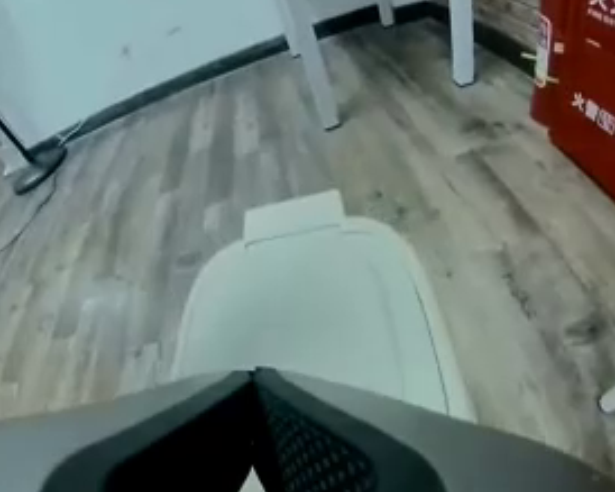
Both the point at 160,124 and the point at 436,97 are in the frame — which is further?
the point at 160,124

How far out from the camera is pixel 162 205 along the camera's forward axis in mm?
1048

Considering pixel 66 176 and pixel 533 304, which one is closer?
pixel 533 304

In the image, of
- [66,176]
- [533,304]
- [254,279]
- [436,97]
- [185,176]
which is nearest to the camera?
[254,279]

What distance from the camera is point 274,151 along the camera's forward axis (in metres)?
1.071

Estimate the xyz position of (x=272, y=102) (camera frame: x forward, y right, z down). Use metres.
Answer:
(1.280, -0.131, -0.574)

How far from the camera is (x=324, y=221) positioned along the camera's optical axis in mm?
308

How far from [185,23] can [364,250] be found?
1680 millimetres

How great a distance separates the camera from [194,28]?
1416 mm

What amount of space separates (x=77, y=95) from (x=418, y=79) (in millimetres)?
1757

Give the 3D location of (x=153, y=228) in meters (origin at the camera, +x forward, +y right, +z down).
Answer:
(0.987, -0.475, -0.050)

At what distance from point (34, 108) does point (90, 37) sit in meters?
0.607

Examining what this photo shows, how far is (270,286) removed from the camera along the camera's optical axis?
288mm

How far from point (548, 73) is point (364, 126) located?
54.0cm

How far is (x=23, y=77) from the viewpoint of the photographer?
1.360 metres

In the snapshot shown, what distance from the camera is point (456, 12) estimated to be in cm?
84.7

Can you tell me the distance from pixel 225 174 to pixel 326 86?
42.3 centimetres

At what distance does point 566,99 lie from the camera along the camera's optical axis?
2.200 ft

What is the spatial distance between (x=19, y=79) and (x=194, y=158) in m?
1.336

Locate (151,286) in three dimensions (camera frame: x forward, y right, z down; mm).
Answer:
(843, -409, 114)

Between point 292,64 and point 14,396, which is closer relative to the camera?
point 14,396

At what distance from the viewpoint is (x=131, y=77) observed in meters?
1.535

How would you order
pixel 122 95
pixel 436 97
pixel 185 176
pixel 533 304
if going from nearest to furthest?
pixel 533 304 → pixel 436 97 → pixel 185 176 → pixel 122 95
